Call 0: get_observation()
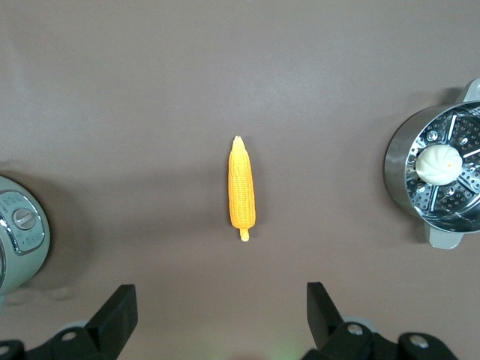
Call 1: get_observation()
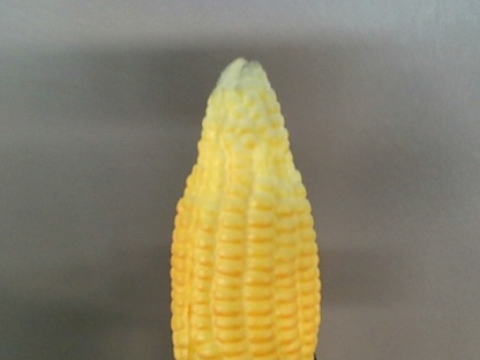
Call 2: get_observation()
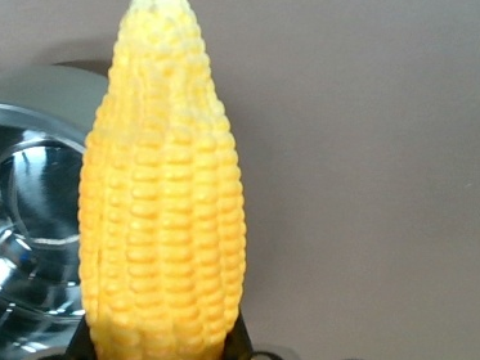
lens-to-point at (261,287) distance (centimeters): 47.3
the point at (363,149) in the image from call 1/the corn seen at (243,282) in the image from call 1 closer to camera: corn seen at (243,282) in the image from call 1
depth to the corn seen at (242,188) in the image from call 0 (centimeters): 54.7
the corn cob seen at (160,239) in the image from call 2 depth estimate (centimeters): 11.7
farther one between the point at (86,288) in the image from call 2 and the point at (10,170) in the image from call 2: point at (10,170) in the image from call 2
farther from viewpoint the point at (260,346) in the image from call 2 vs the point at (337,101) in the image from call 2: point at (260,346) in the image from call 2
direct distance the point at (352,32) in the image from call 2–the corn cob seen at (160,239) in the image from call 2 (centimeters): 31.9
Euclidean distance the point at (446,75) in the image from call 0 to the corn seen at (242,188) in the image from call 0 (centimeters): 44.2
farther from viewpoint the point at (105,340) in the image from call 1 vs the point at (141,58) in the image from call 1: point at (105,340) in the image from call 1
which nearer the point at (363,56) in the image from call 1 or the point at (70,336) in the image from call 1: point at (363,56) in the image from call 1
